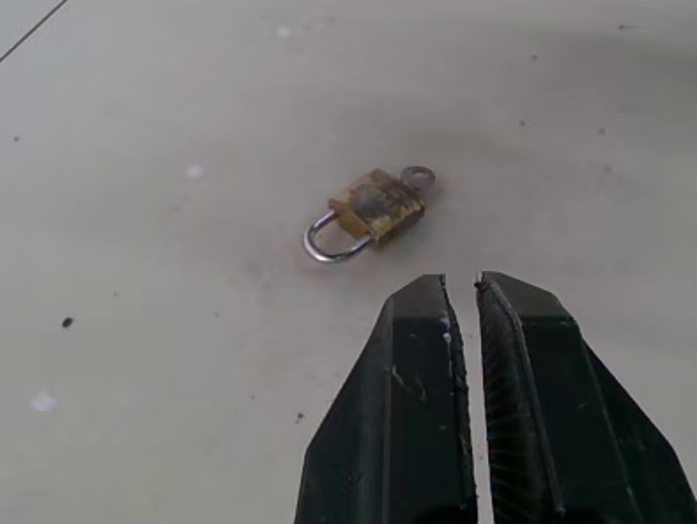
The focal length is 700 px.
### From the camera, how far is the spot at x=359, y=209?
0.228 m

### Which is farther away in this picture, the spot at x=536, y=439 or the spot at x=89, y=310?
the spot at x=89, y=310

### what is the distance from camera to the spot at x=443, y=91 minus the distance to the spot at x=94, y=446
0.098 m

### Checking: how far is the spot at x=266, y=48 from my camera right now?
0.304 m

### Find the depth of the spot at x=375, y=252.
0.229 m

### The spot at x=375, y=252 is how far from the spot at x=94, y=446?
0.100 m

